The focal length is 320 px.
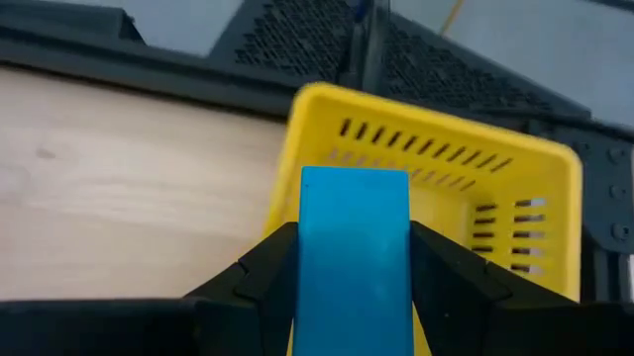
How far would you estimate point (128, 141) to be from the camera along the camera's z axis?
0.548 ft

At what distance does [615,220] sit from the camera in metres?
0.158

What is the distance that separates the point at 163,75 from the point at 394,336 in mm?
158

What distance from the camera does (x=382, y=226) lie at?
3.77 inches

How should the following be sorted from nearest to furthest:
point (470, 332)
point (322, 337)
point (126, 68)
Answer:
point (470, 332), point (322, 337), point (126, 68)

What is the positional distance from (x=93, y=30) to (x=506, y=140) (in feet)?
0.693

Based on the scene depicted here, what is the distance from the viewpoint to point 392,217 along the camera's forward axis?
9.7cm

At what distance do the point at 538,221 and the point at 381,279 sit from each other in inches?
3.31

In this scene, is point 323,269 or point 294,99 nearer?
point 323,269

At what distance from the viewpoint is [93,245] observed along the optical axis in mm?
154

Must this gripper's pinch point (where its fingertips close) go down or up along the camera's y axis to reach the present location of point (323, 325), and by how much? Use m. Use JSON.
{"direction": "down", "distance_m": 0.021}

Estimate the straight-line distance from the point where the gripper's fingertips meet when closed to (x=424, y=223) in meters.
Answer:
0.074

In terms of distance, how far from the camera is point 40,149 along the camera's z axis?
0.161 meters

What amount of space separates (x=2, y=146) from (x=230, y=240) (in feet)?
0.400

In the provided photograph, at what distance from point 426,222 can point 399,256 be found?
0.268 ft

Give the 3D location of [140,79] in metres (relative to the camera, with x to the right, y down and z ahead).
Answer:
(-0.090, -0.051, 0.161)

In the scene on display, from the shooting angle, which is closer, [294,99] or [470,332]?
[470,332]

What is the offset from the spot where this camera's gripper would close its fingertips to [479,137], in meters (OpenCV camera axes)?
(0.052, -0.035, 0.016)

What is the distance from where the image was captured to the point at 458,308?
0.068 m

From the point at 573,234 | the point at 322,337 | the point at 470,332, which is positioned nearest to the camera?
the point at 470,332

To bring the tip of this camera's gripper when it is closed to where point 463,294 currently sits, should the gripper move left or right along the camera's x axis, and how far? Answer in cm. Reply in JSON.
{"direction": "right", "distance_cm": 1.9}

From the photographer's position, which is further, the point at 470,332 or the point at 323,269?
the point at 323,269

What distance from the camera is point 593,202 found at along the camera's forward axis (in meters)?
0.158

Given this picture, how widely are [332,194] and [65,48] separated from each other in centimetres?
16.4

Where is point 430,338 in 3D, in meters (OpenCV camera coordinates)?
(0.029, 0.041, 0.082)

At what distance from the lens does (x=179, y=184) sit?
0.544ft

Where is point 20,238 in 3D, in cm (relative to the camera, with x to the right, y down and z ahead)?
(-14.2, 2.8, 15.1)
